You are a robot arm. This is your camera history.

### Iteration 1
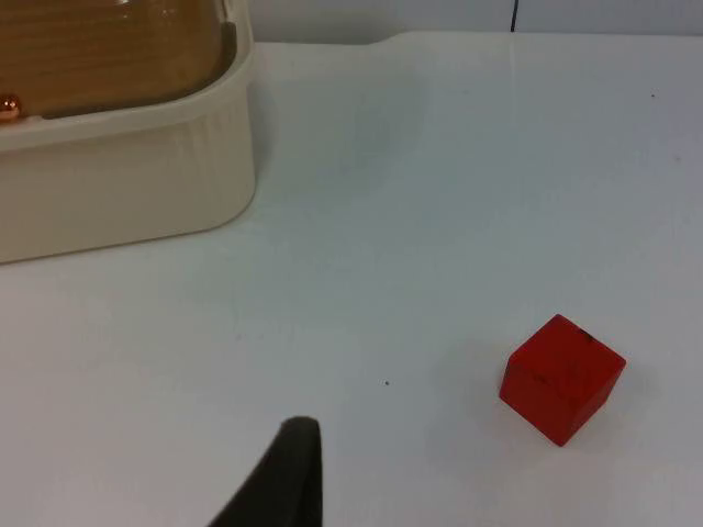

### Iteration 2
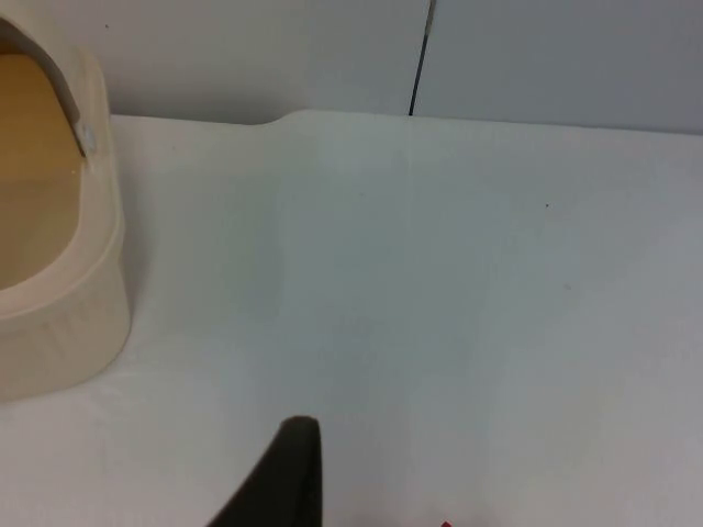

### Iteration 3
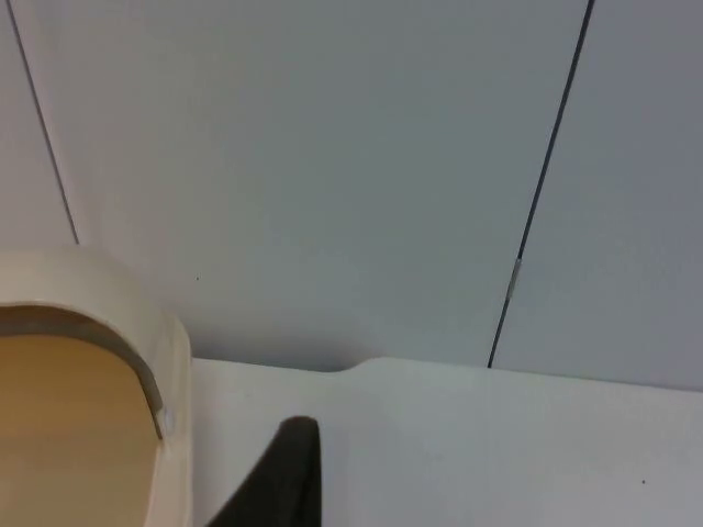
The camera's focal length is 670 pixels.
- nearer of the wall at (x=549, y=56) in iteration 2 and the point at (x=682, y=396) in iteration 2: the point at (x=682, y=396) in iteration 2

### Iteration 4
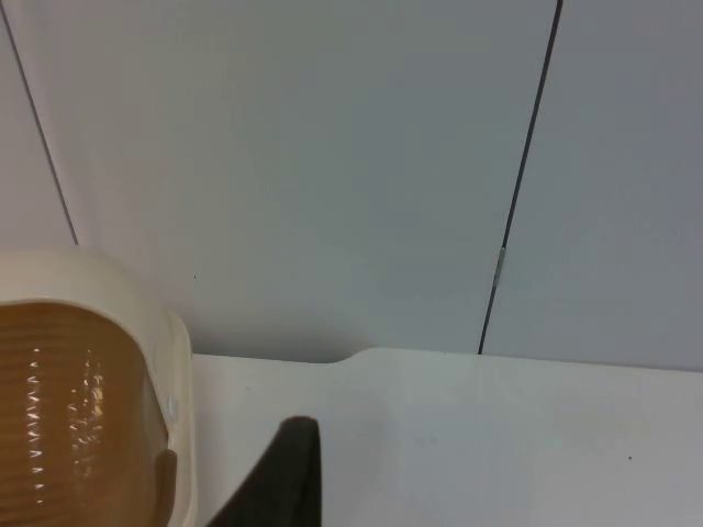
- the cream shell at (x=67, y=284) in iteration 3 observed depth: 384mm
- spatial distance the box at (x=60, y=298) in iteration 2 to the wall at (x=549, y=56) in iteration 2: 487mm
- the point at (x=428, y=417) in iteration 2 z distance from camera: 509mm
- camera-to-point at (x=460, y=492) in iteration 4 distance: 584mm
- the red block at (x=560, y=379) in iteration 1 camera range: 393mm
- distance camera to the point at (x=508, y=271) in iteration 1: 511mm
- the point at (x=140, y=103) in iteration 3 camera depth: 519mm
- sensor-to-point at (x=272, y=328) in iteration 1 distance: 484mm
